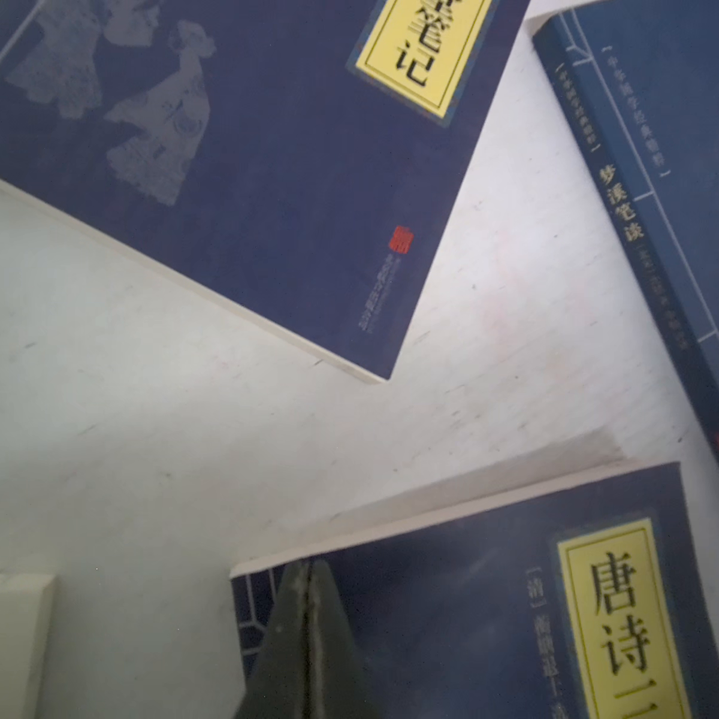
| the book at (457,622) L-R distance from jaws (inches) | 1.5 to the right |
